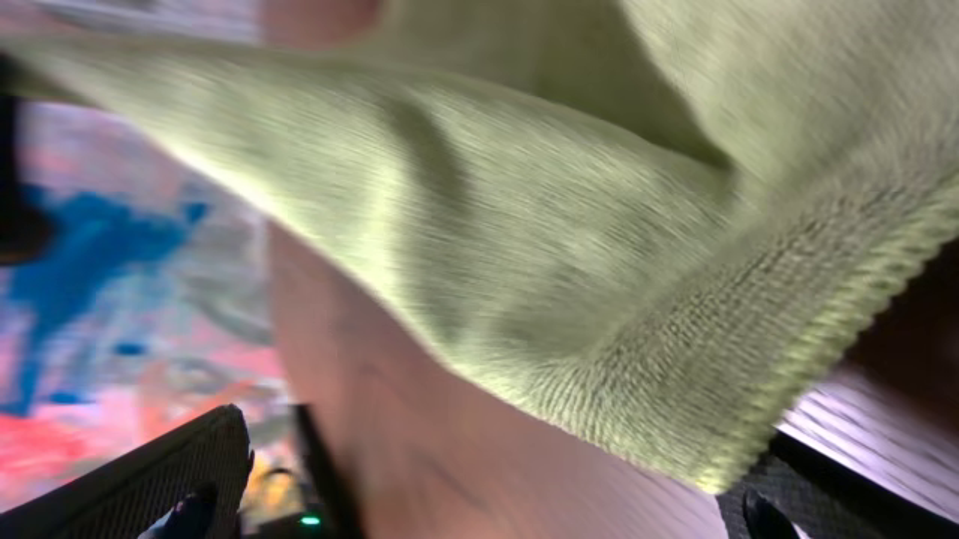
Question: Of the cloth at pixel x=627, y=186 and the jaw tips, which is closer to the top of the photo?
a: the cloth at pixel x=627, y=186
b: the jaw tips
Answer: a: the cloth at pixel x=627, y=186

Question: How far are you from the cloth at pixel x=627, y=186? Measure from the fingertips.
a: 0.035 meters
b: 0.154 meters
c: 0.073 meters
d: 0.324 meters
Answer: c: 0.073 meters

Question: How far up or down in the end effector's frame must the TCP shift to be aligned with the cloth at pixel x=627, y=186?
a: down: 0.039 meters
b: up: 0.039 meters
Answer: b: up: 0.039 meters

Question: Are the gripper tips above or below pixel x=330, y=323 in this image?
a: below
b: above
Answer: a: below

